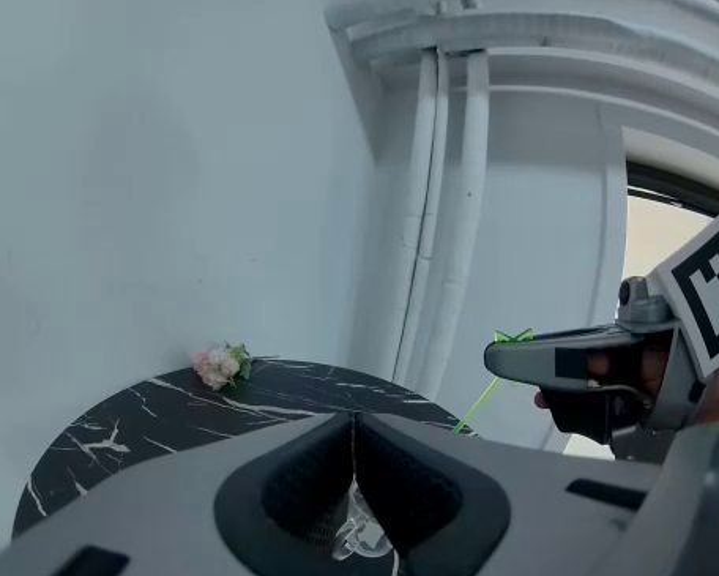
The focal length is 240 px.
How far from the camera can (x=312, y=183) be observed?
0.864 metres

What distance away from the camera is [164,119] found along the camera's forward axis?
38.9cm

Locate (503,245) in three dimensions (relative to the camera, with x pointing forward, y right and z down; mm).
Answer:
(967, 640, -194)

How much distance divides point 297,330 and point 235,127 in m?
0.732

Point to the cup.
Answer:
(360,529)

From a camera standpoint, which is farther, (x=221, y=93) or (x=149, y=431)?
(x=221, y=93)

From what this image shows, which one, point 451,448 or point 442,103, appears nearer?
point 451,448

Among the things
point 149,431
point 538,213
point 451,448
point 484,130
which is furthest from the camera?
point 538,213

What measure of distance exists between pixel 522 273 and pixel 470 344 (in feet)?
1.300

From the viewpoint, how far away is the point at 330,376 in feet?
2.204

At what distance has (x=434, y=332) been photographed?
86.5cm

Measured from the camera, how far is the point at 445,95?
2.721 ft

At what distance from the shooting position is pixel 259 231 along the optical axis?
0.702 metres

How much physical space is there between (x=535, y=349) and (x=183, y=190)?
69.8 centimetres

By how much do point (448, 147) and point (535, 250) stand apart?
622 mm

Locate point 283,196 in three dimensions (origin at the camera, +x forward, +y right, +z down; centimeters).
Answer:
(75.6, -25.5, -31.0)

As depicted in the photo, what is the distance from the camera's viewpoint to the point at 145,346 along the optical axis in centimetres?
44.6

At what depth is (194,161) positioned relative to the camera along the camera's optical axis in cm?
48.3
